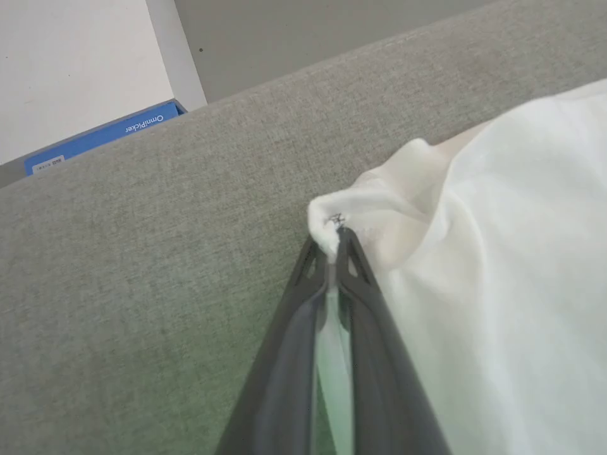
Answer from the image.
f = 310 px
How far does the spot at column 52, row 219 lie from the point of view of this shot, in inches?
4.9 inches.

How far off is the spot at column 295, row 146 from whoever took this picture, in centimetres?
12.2 centimetres.

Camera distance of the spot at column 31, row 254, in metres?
0.123 metres.

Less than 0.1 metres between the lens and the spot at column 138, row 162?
No.

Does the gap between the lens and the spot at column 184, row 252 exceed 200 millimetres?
No.

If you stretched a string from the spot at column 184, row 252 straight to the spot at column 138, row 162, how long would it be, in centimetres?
4.3 centimetres.

